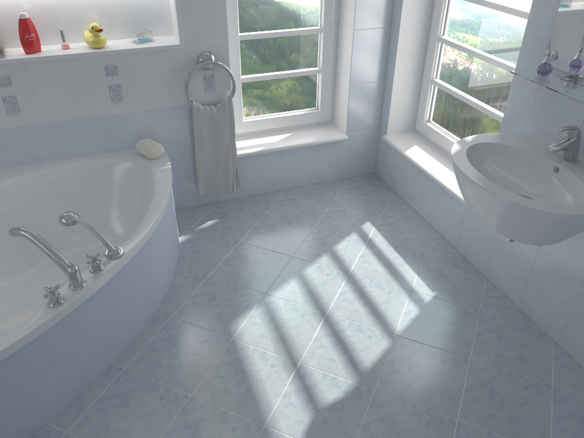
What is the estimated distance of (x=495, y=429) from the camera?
6.32ft

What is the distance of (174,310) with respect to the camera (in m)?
2.44

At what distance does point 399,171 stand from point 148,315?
5.98 feet

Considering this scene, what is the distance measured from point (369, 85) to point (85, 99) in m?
1.70

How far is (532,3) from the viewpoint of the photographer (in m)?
2.06

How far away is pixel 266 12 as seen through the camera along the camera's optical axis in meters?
2.96

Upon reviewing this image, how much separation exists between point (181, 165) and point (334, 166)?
41.0 inches

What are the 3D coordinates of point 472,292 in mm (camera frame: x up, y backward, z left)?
(-375, -2568, -916)

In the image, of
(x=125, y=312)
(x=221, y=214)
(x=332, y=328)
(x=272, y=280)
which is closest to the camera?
(x=125, y=312)

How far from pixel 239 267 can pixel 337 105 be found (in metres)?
1.36

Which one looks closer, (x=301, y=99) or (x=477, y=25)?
(x=477, y=25)

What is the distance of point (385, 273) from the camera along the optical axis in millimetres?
2689

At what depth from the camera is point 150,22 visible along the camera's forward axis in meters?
2.75

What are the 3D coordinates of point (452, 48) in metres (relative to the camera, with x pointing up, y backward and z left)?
(0.98, -2.89, -0.92)

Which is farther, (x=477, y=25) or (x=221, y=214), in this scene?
(x=221, y=214)

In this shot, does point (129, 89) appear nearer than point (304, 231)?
Yes

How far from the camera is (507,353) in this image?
2239mm

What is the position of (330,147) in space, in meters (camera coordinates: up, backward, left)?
(0.47, -3.37, -0.26)

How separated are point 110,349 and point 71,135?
1240 mm

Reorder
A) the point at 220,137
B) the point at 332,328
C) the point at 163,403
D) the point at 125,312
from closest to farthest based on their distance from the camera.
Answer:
the point at 163,403 < the point at 125,312 < the point at 332,328 < the point at 220,137

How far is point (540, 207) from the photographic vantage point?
1.66 m

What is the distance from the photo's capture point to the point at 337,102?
11.1 ft

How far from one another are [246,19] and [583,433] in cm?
261
